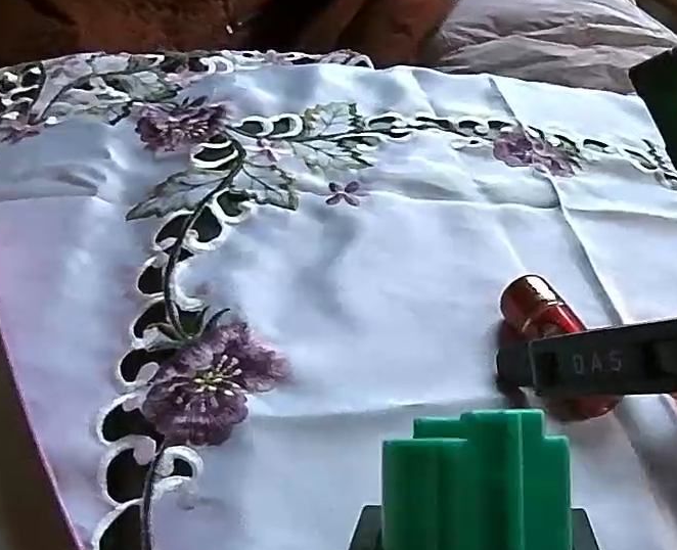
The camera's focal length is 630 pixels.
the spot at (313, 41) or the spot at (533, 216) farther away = The spot at (313, 41).
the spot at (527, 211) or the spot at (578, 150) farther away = The spot at (578, 150).
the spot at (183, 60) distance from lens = 45.3 centimeters.
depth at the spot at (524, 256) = 32.1 centimeters.
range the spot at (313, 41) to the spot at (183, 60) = 22.5 centimeters.
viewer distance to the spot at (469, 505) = 8.4 centimeters.
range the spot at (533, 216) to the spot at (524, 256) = 4.1 centimeters.
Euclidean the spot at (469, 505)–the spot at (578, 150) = 38.8 centimeters.
